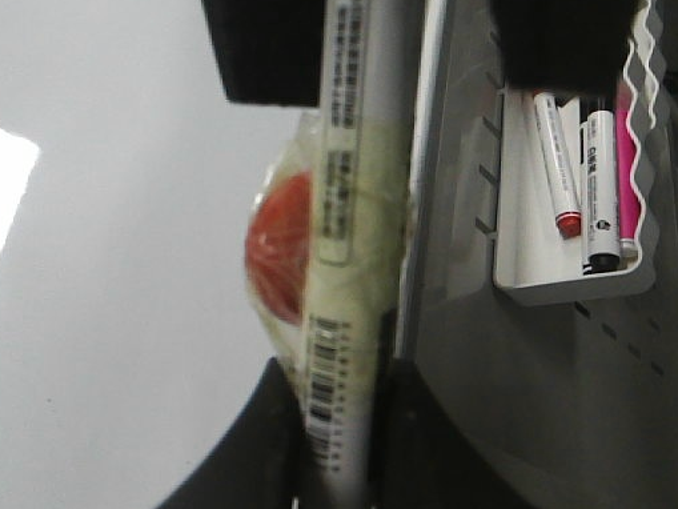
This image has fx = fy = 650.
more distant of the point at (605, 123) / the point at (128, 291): the point at (605, 123)
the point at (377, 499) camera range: 10.4cm
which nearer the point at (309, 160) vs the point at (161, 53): the point at (309, 160)
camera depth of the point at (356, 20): 9.3cm
